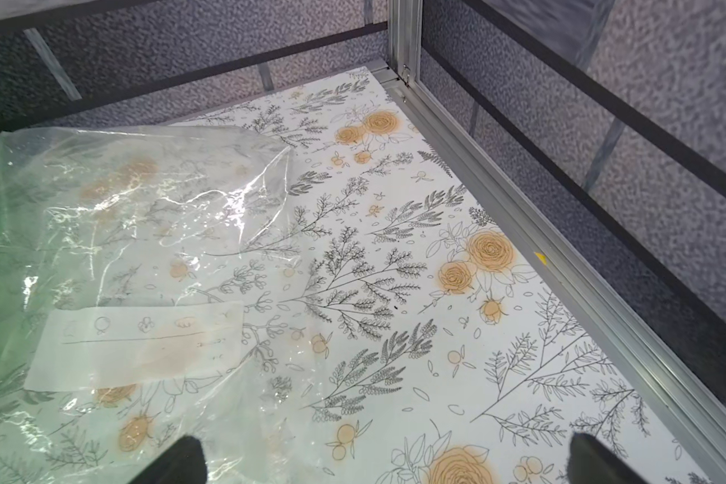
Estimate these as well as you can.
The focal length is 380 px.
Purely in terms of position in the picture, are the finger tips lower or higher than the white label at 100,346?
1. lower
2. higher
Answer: 1.
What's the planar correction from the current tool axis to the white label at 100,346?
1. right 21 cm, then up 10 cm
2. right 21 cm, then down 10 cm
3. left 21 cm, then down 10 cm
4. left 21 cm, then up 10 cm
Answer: 3.
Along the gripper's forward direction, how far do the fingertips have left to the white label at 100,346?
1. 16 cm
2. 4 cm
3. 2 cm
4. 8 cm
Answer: 1.
